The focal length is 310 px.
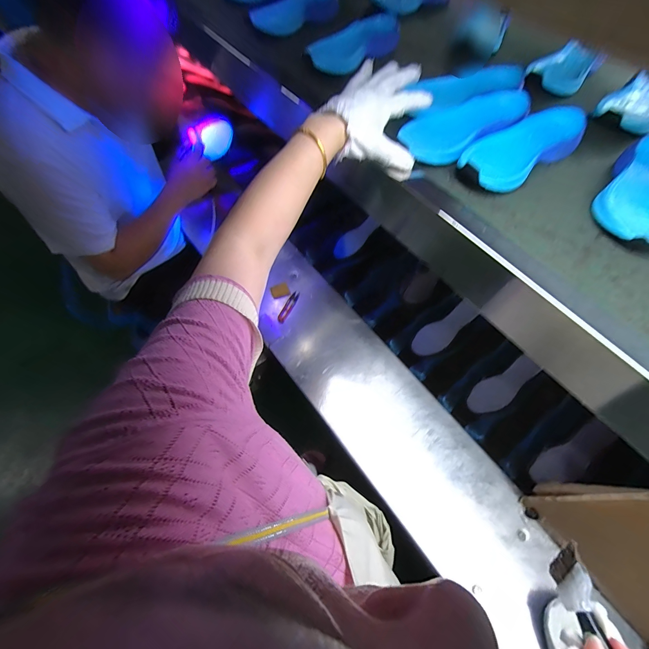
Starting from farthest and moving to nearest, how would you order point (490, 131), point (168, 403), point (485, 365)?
point (485, 365), point (490, 131), point (168, 403)

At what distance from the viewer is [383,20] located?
25.61 inches

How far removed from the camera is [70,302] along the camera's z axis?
41.06 inches

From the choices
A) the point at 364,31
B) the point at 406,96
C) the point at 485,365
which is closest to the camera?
the point at 406,96

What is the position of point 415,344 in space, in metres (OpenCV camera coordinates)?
(0.251, 0.056, 0.847)

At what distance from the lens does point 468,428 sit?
0.761 metres

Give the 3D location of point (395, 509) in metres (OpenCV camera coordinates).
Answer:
(0.147, 0.380, 0.635)

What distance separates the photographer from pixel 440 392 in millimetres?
803

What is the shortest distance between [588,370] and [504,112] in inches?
21.36

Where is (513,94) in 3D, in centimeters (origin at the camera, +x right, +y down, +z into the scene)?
(31.7, -38.5, 51.6)

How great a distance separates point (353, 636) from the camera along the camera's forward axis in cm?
7.1

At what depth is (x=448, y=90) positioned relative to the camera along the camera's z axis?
1.663 ft

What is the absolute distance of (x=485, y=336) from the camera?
80.0cm

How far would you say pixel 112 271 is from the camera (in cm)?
94.1

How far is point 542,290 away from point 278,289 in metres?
0.627

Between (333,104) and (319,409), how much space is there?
57.4 cm

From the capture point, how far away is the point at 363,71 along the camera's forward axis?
46.1 centimetres

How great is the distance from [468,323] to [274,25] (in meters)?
0.806

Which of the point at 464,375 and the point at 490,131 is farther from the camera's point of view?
the point at 464,375

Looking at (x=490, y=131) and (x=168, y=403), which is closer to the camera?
(x=168, y=403)

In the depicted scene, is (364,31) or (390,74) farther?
(364,31)

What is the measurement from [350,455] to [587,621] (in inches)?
16.97

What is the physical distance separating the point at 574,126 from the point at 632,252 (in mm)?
228
